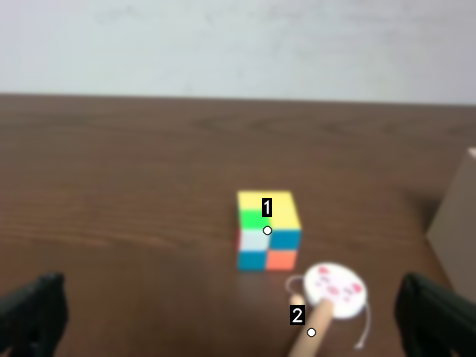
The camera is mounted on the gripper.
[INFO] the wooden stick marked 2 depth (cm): 24.7
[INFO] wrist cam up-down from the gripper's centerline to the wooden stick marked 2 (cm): 14.1 down
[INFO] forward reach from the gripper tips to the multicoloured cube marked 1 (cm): 15.9
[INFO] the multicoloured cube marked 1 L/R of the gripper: right
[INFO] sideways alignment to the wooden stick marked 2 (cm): 6.1 right
